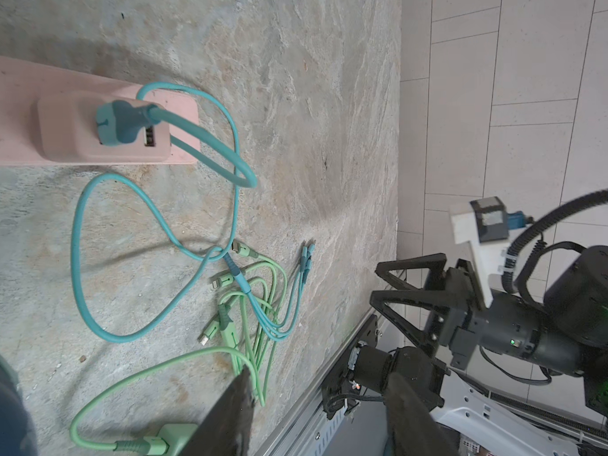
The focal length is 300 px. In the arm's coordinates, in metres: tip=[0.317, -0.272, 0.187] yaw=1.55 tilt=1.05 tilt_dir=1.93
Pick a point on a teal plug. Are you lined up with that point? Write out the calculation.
Teal plug: pixel (121, 118)
Spot straight below the gripper: (88, 282)
Error right in the image ≈ -0.020 m (as if seen from straight overhead; perspective puts the point's pixel right of the landing spot)
Error up in the image ≈ 0.080 m
Image right, in the arm's axes = (cos(yaw), sin(yaw)) = (cos(1.55), sin(1.55)) = (0.021, 1.000)
Image up, in the arm's axes = (-sin(yaw), cos(yaw)) = (-1.000, 0.021)
Move = error right · image right + error up · image up = -0.020 · (0.021, 1.000) + 0.080 · (-1.000, 0.021) = (-0.080, -0.018) m
Goal = tip + move = (0.317, -0.272) + (-0.080, -0.018) = (0.237, -0.290) m
Length of the move = √((-0.080)² + (-0.018)²) = 0.082 m
Lined up (within 0.02 m)? 0.082 ≥ 0.02, so no
